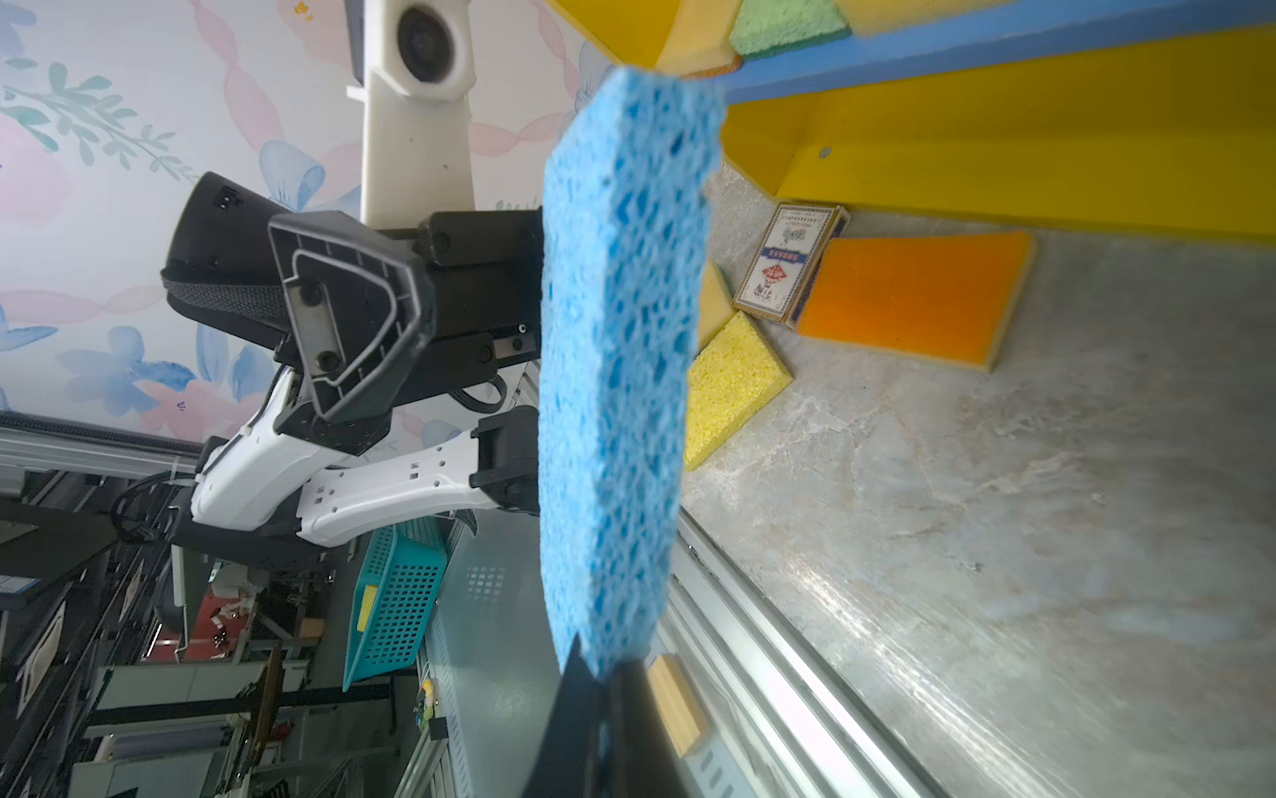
The orange foam sponge at column 924, row 297, when compared with the blue sponge at column 635, row 156 in the photo, sits on the right.
Pushing the yellow sponge at column 738, row 375 to the blue sponge at column 635, row 156 moves it, in depth from the camera, closer
the on-screen vertical direction for getting the yellow sponge at column 738, row 375 to the blue sponge at column 635, row 156 is up
